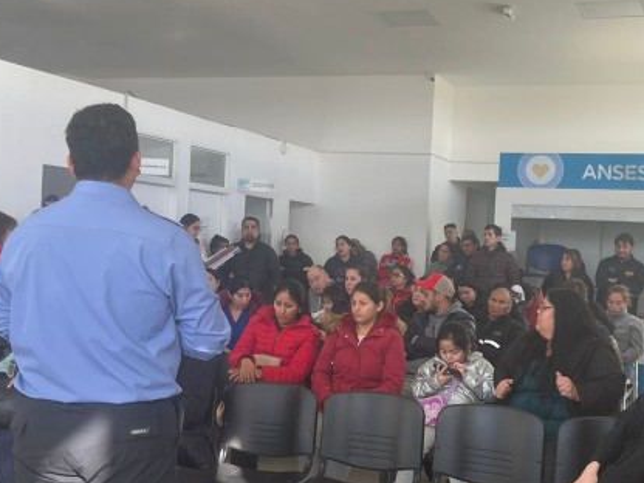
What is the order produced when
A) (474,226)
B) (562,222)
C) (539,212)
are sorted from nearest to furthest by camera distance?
(539,212)
(562,222)
(474,226)

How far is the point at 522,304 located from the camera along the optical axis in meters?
7.18

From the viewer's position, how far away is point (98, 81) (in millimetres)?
14785

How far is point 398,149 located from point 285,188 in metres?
1.95

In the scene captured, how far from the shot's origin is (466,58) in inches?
448

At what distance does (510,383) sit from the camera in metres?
4.02

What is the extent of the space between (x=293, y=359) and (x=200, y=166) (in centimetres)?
565

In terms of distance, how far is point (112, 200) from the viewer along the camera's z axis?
6.91 ft

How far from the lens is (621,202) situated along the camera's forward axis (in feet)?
32.0

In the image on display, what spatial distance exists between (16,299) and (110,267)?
11.6 inches

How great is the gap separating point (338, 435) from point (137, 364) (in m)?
1.78

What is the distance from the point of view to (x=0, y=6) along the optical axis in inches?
400

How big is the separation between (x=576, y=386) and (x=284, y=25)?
24.6ft

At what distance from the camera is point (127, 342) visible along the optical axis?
2.06 metres

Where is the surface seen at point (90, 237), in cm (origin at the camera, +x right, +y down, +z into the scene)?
(-56, -1, 207)

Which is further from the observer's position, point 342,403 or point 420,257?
point 420,257

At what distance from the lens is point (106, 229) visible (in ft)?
6.79

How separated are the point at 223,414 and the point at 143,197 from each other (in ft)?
17.1

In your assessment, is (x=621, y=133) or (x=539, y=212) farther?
(x=621, y=133)

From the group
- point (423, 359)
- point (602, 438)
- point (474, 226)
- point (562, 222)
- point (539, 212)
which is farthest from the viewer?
point (474, 226)

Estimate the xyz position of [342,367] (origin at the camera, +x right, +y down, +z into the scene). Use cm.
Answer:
(11, 68, 443)

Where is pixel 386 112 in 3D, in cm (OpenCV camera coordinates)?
(100, -200, 1289)

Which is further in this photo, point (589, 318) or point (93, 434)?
point (589, 318)
